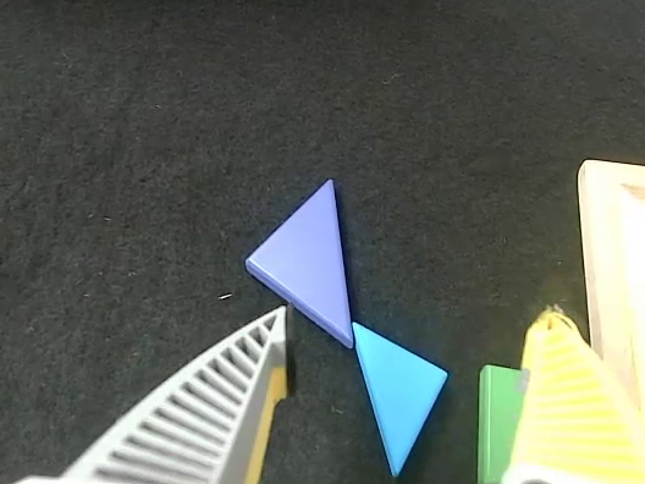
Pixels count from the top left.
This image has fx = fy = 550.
How far from the camera would you say the purple triangle @ (x=307, y=262) is in cm? Leave out the unit.
=> 19.6
From this vantage point, how far off is the blue triangle @ (x=398, y=392) in cm? Leave out the unit.
=> 17.4
Which of point (x=89, y=203) and point (x=558, y=39) is at the greater distance from the camera?
=> point (x=558, y=39)
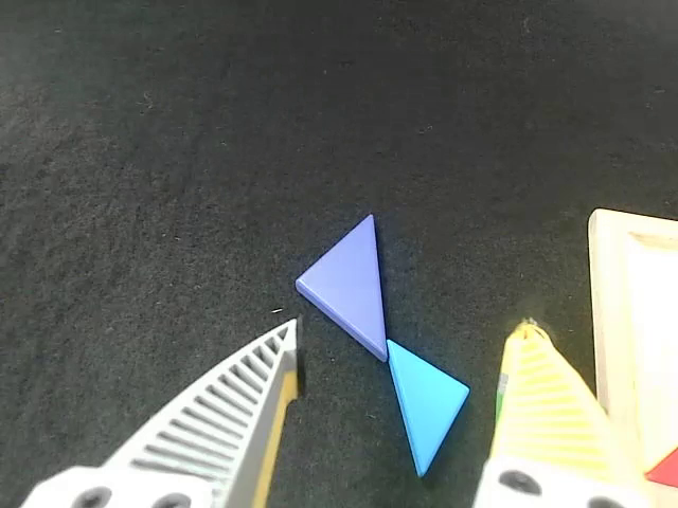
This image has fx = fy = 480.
How far from the camera would you say the table @ (x=160, y=127) is in cm? Leave out the unit.
=> 25.2
From this vantage point, how far off is point (x=547, y=77) in cm? Leave out the unit.
=> 26.5
Which of the blue triangle @ (x=426, y=397) and point (x=68, y=187) is at the greater distance from the camera?
=> point (x=68, y=187)
